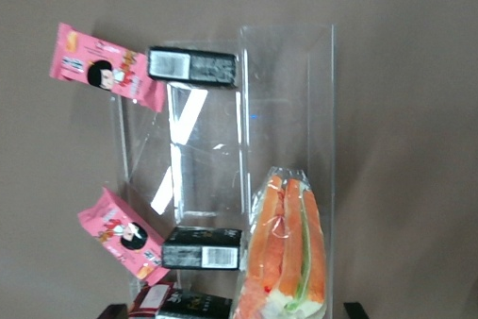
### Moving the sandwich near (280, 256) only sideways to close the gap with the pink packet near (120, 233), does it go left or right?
Left

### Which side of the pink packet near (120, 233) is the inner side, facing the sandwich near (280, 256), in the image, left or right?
Right

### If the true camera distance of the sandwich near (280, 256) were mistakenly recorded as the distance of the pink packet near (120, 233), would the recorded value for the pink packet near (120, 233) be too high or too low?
Too low

